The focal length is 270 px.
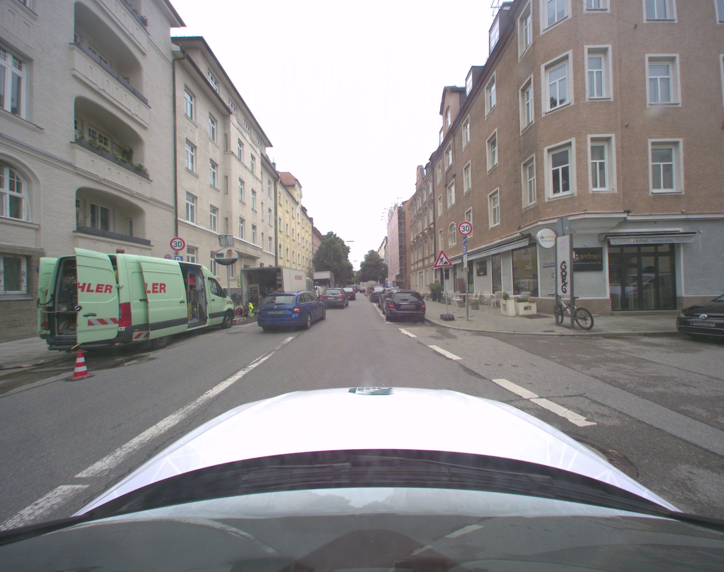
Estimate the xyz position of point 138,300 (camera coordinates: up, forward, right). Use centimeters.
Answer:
(-40, 692, -585)

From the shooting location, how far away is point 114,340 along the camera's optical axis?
21.3 feet

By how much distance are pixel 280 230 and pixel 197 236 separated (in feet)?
64.4

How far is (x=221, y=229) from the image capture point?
22.4 metres

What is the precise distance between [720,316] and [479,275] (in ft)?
39.8

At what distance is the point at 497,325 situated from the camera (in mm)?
9650

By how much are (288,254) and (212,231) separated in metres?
21.3

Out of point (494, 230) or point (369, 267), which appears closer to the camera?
point (494, 230)

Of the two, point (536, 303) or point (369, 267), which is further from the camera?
point (369, 267)

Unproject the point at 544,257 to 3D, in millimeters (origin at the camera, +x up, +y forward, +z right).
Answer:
(1128, 11753, 7713)

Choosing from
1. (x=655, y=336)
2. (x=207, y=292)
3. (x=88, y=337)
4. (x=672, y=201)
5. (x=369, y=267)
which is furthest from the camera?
(x=369, y=267)

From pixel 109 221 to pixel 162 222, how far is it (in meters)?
2.30

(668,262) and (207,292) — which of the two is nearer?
(207,292)

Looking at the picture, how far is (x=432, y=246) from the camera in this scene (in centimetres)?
3073

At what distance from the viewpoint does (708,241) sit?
1062cm

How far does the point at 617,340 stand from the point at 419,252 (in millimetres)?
30779

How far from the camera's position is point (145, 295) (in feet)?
23.4

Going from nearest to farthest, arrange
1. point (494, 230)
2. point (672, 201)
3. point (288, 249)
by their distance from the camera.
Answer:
point (672, 201) → point (494, 230) → point (288, 249)

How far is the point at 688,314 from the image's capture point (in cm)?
671

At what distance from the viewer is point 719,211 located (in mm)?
10611

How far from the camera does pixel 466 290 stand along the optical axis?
2066cm

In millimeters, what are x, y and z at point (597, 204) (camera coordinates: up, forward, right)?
(2962, 10148, 8611)

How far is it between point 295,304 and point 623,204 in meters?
12.9
